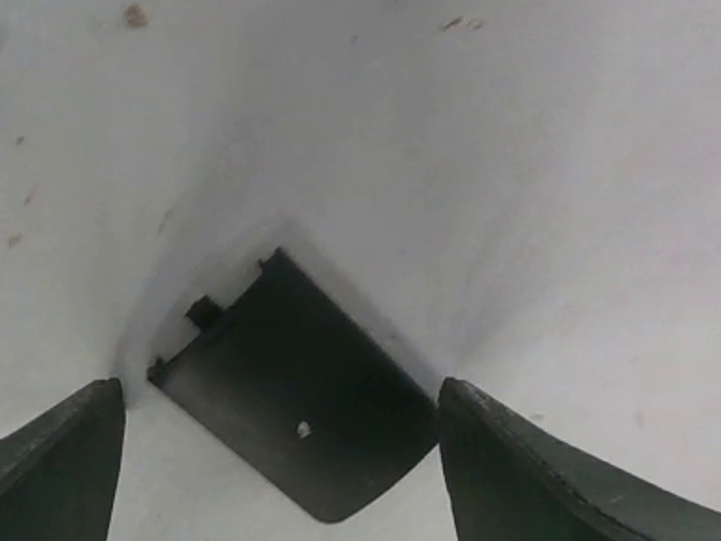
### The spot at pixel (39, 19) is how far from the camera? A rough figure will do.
The spot at pixel (39, 19) sits about 12 cm away.

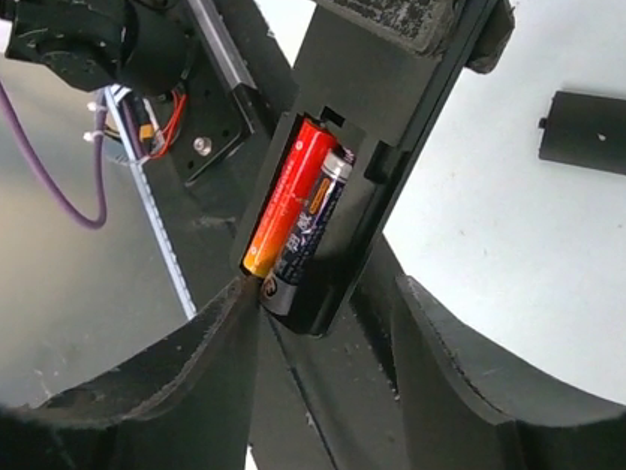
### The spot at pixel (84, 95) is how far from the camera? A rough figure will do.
The spot at pixel (84, 95) sits about 55 cm away.

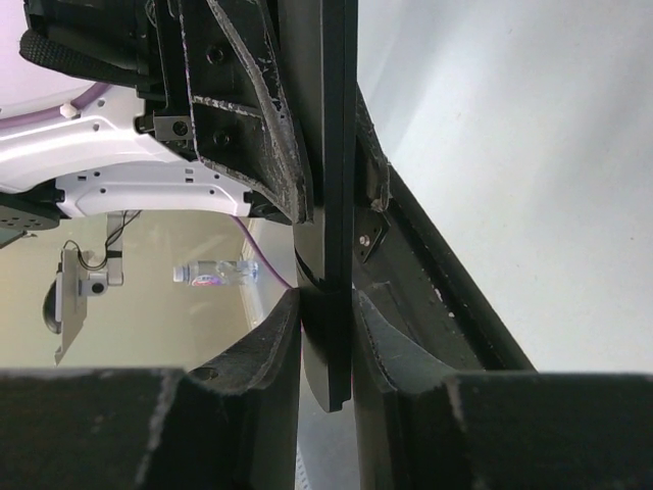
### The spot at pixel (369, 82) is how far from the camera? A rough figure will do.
The spot at pixel (369, 82) sits about 52 cm away.

